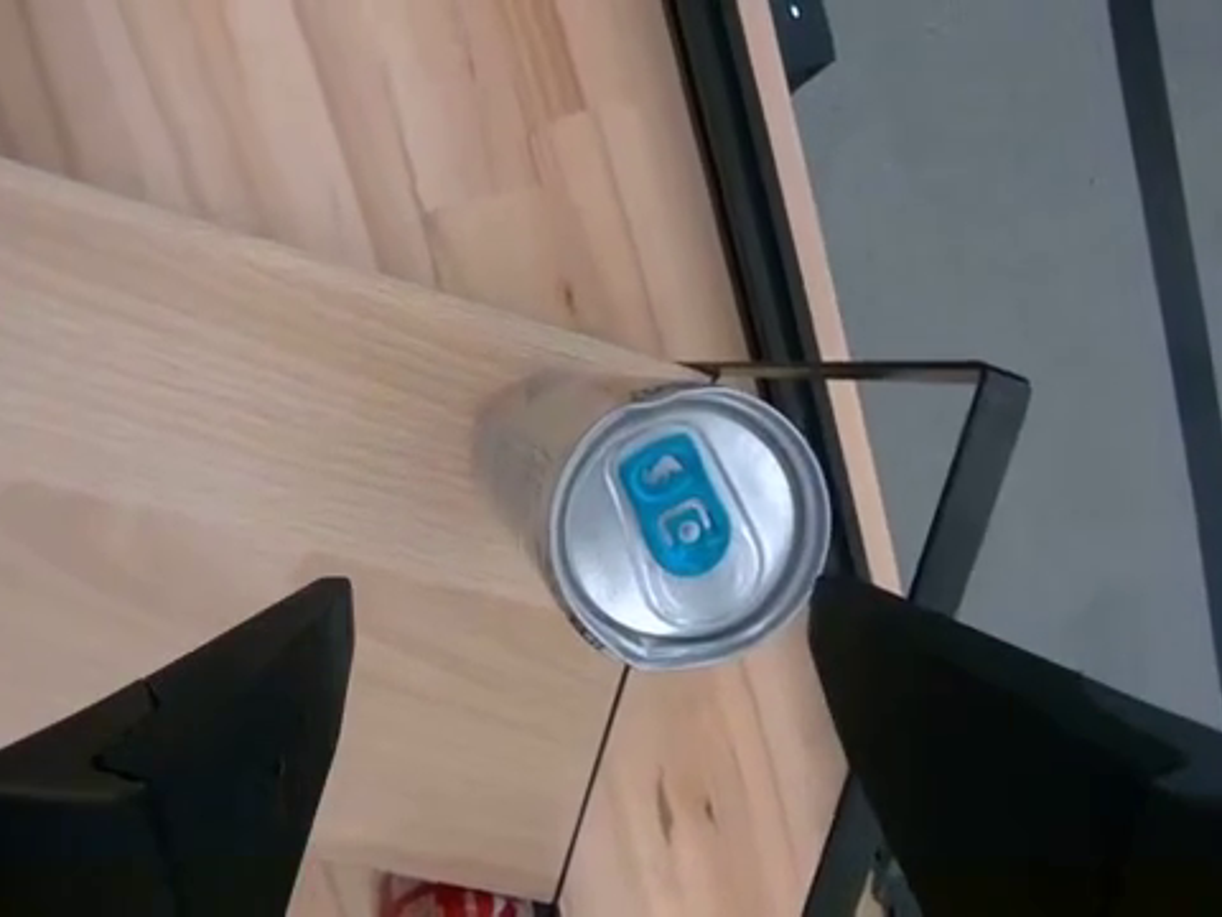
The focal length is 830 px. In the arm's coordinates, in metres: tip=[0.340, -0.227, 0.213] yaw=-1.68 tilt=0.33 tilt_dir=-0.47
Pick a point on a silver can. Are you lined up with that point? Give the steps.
Silver can: at (686, 520)
Going straight down, the gripper lands at: (544, 555)
Offset right in the image ≈ 0.026 m
Offset up in the image ≈ 0.006 m
Image right, in the arm's axes = (cos(yaw), sin(yaw)) = (cos(-1.68), sin(-1.68)) = (-0.109, -0.994)
Image up, in the arm's axes = (-sin(yaw), cos(yaw)) = (0.994, -0.109)
Move = offset right × image right + offset up × image up = 0.026 × (-0.109, -0.994) + 0.006 × (0.994, -0.109) = (0.003, -0.026) m
Target = tip + move = (0.340, -0.227) + (0.003, -0.026) = (0.343, -0.253) m
Distance to move = √(0.003² + (-0.026)²) = 0.026 m
Lined up (within 0.02 m)? 0.026 ≥ 0.02, so no
